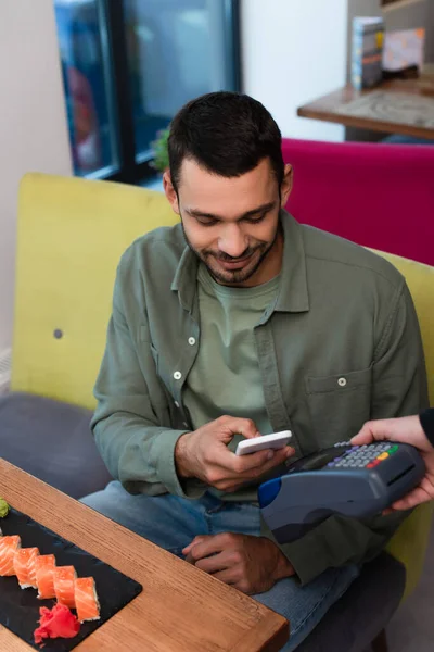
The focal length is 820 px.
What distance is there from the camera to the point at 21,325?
200 centimetres

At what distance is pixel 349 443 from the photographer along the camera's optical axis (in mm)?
1193

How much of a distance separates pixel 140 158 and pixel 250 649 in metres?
3.04

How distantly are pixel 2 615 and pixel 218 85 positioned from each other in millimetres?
3250

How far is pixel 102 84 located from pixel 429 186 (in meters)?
2.21

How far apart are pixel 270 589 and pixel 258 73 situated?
300cm

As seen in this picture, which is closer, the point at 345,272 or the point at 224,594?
the point at 224,594

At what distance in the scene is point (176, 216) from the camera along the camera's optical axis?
67.8 inches

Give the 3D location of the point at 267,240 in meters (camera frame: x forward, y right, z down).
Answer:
(1.29, 0.08, -0.13)

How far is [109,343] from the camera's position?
1507 millimetres

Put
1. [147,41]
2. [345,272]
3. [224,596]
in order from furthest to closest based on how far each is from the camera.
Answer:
1. [147,41]
2. [345,272]
3. [224,596]

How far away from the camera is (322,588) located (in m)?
1.31

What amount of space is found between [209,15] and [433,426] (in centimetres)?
305

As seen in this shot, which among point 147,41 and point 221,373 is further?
point 147,41

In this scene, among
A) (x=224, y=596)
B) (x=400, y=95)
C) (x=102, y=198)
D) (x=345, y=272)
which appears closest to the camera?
(x=224, y=596)

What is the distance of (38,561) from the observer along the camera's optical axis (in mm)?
1062

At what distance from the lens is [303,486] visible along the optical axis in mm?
1119

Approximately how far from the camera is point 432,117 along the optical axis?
2734 millimetres

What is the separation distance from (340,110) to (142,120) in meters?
1.34

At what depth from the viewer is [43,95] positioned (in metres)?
2.24

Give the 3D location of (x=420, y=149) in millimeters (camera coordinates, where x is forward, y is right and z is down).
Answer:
(1783, 444, -384)

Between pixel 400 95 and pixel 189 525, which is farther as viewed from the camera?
pixel 400 95

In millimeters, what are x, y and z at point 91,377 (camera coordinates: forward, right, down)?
(1924, -295, 121)
